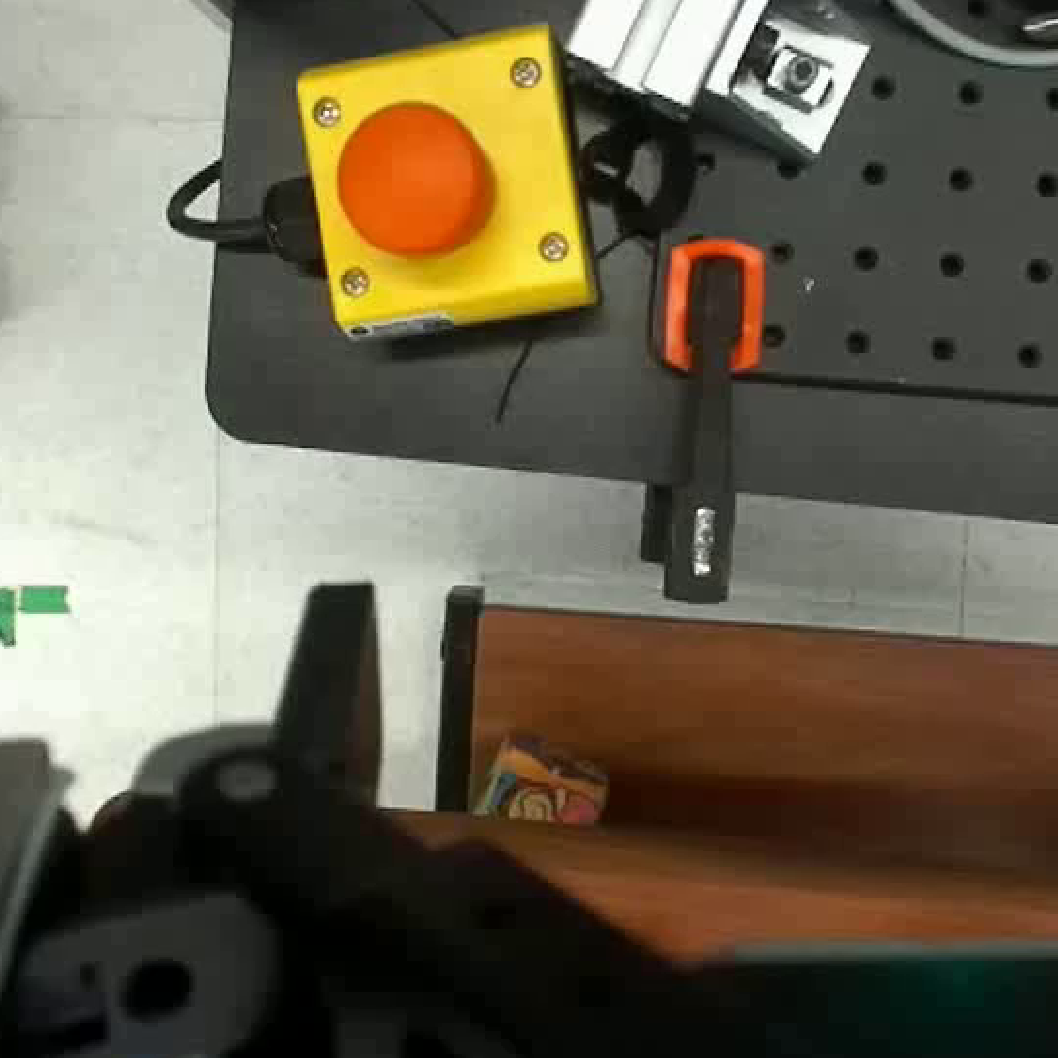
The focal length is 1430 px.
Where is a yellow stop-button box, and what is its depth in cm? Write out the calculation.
Position in the image: (449, 184)
Edges: (423, 48), (469, 324)
Apparent size = √((469 − 423)² + (324 − 48)²) = 280 px
True size ≈ 8.1 cm
Distance = focal length × true size / apparent size = 1430 × 8.1 / 280 = 41.4 cm
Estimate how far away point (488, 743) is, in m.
1.161
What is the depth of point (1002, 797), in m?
1.121
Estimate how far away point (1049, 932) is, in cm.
41.4
